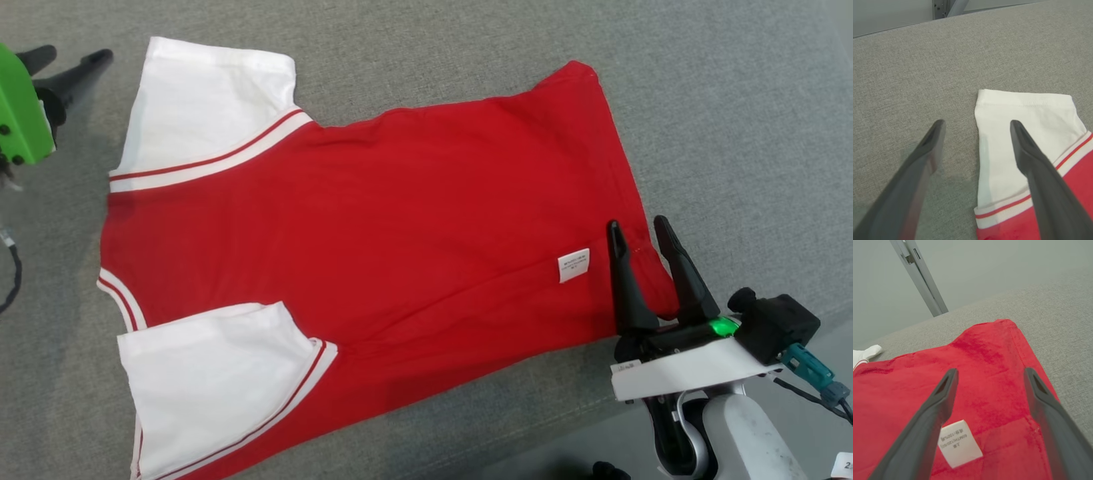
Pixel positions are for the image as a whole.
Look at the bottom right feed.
How wide is the label located at (959, 443) where the fingers would close on it?
2.6 centimeters
I want to know how far the label located at (959, 443) is from the camera.
(A) 6.0 centimeters (B) 12.2 centimeters (C) 2.9 centimeters (D) 24.8 centimeters
B
